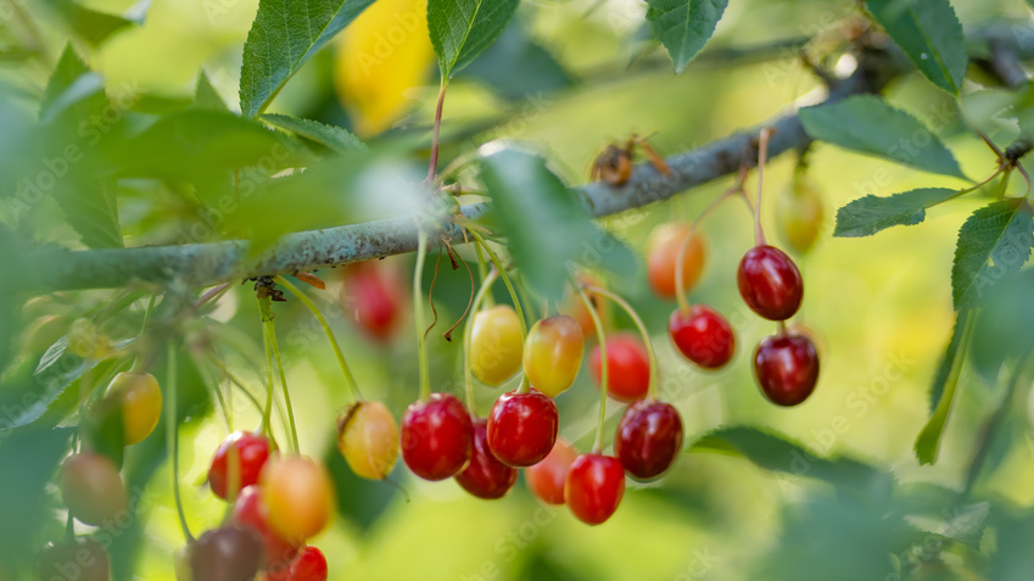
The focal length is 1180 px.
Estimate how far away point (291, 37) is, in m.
0.248
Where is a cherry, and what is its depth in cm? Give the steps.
Position in the image: (436, 436)
Edge pixels: (431, 479), (441, 392)
Span in pixels = sqrt((441 - 431)^2 + (479 - 392)^2) = 88 px
Actual span: about 1.8 cm
Depth = focal length * actual span / span in pixels = 1180 * 1.8 / 88 = 24.1 cm
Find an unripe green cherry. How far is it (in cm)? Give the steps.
Position in the image: (553, 353)
Edge pixels: (545, 394), (562, 316)
Span in pixels = sqrt((562 - 545)^2 + (394 - 316)^2) = 80 px
Actual span: about 1.7 cm
Depth = focal length * actual span / span in pixels = 1180 * 1.7 / 80 = 25.1 cm
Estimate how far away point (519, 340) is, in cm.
25.3
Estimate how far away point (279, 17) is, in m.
0.245
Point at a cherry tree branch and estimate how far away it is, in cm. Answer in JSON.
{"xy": [403, 233], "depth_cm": 24.0}
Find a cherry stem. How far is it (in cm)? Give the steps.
Position in the image: (174, 434)
Edge pixels: (169, 344), (186, 541)
Span in pixels = sqrt((186 - 169)^2 + (541 - 344)^2) = 198 px
Actual span: about 3.7 cm
Depth = focal length * actual span / span in pixels = 1180 * 3.7 / 198 = 22.1 cm
